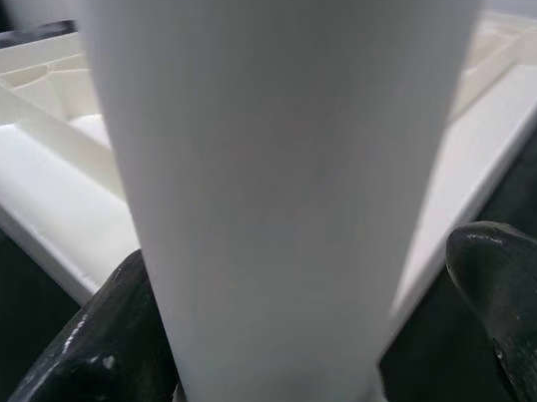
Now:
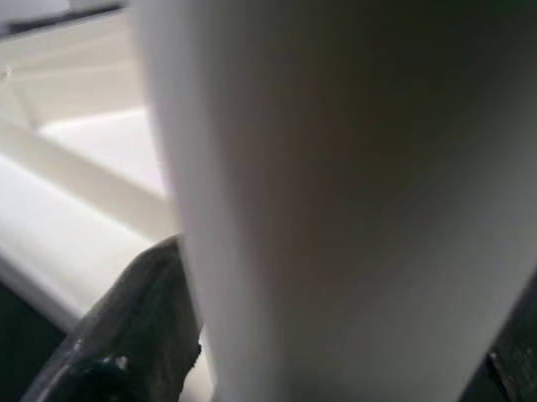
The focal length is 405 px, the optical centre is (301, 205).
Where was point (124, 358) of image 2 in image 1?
on the gripper
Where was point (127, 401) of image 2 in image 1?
on the gripper
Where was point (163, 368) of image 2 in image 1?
on the gripper
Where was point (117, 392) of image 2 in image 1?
on the gripper
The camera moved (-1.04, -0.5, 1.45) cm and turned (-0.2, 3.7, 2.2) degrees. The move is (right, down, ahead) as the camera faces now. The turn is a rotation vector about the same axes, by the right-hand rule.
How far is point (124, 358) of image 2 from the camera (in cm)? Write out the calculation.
Same point in image 1: it moves with the camera, so can't triangulate
Depth ≈ 5.8 cm
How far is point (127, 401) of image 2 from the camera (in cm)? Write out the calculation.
Same point in image 1: it moves with the camera, so can't triangulate
Depth ≈ 5.9 cm
